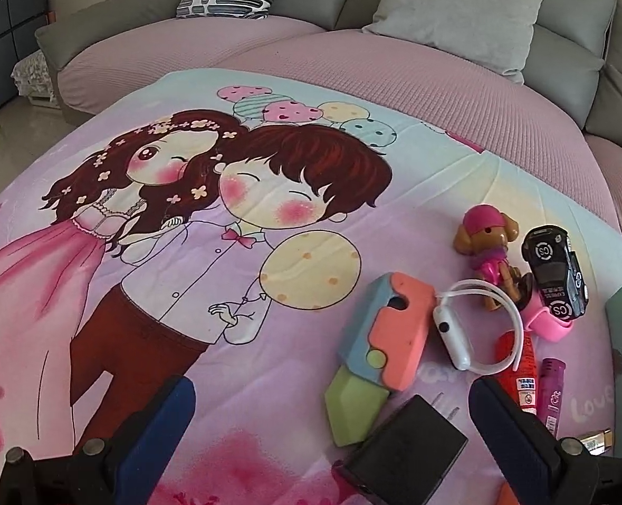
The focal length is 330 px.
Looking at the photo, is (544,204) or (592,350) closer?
(592,350)

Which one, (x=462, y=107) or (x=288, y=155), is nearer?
(x=288, y=155)

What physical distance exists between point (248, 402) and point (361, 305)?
0.271ft

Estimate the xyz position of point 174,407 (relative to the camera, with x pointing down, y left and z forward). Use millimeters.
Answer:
(48, 45, 89)

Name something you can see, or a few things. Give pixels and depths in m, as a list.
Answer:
- black toy car (552, 268): 0.157 m
- toy dog (487, 244): 0.198 m
- red tube (521, 371): 0.151 m
- white watch (458, 338): 0.156 m
- purple lighter (552, 387): 0.150 m
- black charger (402, 468): 0.111 m

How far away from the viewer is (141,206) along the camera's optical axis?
0.235 m

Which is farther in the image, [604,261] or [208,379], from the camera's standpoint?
[604,261]

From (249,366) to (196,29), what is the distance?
91.2 centimetres

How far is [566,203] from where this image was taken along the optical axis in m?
0.286

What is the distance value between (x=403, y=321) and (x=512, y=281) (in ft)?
0.270

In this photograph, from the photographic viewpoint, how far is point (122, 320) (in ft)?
0.570

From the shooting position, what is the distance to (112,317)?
0.174 metres

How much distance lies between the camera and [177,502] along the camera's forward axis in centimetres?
11.3

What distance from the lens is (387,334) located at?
16.2 cm

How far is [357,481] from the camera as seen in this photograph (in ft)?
0.359

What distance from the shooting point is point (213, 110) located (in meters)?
0.323

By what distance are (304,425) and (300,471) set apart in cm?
2.4

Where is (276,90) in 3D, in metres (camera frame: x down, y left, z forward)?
(-0.205, 0.046, 0.371)
